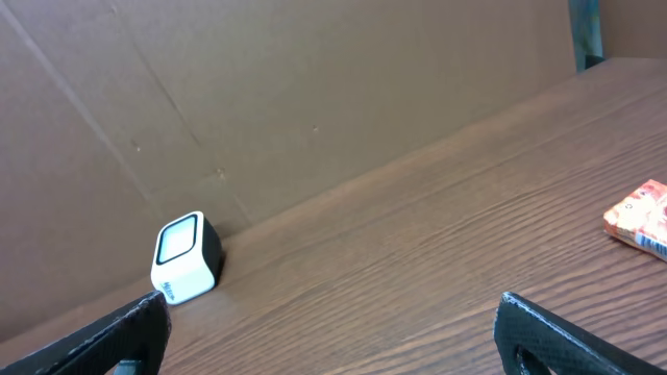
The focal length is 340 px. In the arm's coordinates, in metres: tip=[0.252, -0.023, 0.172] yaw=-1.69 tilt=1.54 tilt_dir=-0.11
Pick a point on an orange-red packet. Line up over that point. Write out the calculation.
Orange-red packet: at (639, 217)
Spot straight below the gripper: below the picture
Gap right in the picture ≈ 0.190 m
Gap up in the picture ≈ 0.154 m
Picture right, in the arm's axes = (cos(yaw), sin(yaw)) = (cos(-1.69), sin(-1.69)) = (-0.119, -0.993)
Picture up, in the arm's axes = (-sin(yaw), cos(yaw)) = (0.993, -0.119)
Move = gap right × picture right + gap up × picture up = 0.190 × (-0.119, -0.993) + 0.154 × (0.993, -0.119) = (0.130, -0.207) m
New position = tip + move = (0.252, -0.023) + (0.130, -0.207) = (0.382, -0.230) m
Distance to move = √(0.130² + (-0.207)²) = 0.244 m
Already lined up (within 0.02 m)? 0.244 ≥ 0.02, so no
